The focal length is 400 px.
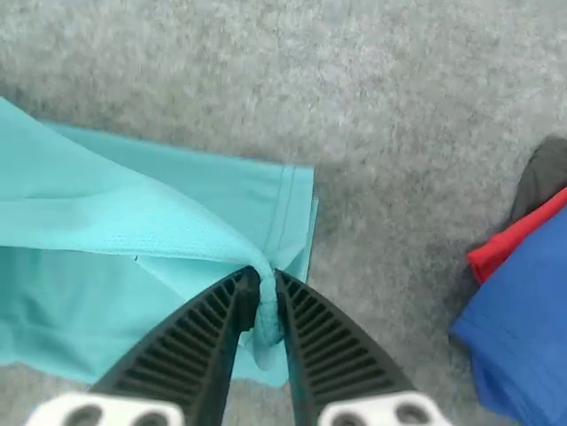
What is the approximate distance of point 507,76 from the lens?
11.39 inches

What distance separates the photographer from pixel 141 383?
82 mm

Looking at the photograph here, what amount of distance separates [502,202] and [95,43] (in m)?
0.288

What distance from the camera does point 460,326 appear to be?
0.728 feet

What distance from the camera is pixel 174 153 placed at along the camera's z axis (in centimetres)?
23.0

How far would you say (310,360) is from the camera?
9.2 cm

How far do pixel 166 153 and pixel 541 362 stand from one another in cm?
23.3

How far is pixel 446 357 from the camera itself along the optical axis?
0.259 metres

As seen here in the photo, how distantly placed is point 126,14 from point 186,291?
0.194m

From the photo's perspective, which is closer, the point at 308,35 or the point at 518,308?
the point at 518,308

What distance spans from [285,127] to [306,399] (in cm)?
20.4

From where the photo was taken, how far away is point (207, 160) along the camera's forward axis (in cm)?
22.7

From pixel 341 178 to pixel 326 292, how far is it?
0.074 m

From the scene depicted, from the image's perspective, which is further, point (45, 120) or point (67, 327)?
point (45, 120)

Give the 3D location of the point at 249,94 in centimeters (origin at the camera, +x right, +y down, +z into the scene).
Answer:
(-2.8, -7.8, 26.2)

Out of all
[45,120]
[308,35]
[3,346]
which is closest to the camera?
[3,346]

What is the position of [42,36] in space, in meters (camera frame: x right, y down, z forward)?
(-0.155, -0.110, 0.249)

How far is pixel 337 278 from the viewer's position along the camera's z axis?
0.255 meters

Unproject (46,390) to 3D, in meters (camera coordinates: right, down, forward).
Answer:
(-0.139, 0.101, 0.226)

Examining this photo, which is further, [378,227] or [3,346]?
[378,227]

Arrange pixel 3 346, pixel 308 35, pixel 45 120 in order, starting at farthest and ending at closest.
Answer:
pixel 308 35 → pixel 45 120 → pixel 3 346

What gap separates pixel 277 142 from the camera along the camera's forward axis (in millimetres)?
260

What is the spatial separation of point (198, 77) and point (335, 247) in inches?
5.52
